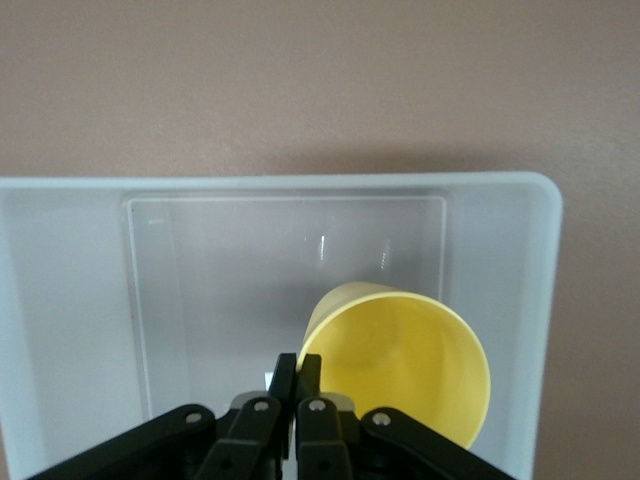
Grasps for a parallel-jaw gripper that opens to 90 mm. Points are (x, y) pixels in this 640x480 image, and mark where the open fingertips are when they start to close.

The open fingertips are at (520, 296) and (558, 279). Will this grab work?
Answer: Yes

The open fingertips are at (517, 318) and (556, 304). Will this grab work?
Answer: Yes

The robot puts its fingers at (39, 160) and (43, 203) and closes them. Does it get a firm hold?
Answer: Yes

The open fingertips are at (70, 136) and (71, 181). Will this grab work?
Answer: No

